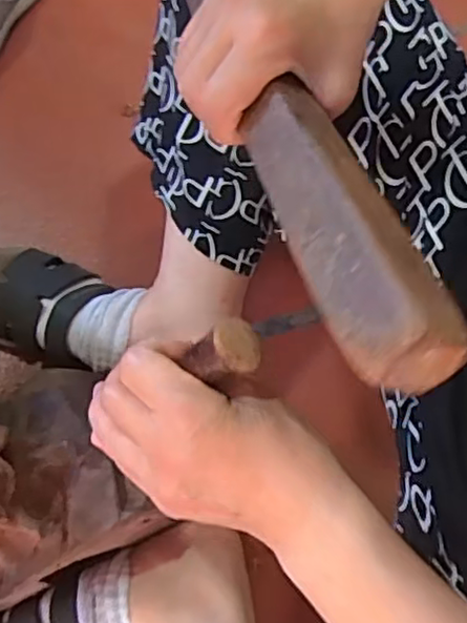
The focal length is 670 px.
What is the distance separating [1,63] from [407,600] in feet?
2.040

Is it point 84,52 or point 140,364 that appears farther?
point 84,52

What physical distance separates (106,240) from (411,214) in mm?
310

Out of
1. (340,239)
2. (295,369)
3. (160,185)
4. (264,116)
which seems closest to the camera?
(340,239)

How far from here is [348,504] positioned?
0.323 meters

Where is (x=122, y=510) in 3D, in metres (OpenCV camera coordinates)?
(-0.069, 0.120, 0.423)

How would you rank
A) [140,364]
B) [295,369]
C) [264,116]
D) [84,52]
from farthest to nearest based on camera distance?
1. [84,52]
2. [295,369]
3. [140,364]
4. [264,116]

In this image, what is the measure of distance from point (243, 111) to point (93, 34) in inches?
18.53

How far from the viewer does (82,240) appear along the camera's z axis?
0.637 metres

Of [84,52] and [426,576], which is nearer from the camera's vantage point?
[426,576]

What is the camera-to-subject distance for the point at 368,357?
23.4 cm

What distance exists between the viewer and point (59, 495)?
0.436m

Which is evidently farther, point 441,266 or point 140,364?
point 441,266

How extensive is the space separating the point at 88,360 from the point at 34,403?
0.082 m

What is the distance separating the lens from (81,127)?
67.9cm

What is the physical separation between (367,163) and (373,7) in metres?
0.129

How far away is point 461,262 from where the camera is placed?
1.368 ft

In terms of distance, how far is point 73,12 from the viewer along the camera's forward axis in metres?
0.704

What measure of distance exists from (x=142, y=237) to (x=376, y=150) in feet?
0.890

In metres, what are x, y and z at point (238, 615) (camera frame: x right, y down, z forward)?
(0.001, 0.193, 0.461)

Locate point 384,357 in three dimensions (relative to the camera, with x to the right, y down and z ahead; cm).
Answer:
(4.9, 1.4, 23.1)

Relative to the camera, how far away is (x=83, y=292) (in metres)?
0.552

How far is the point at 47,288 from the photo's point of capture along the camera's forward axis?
1.821 ft
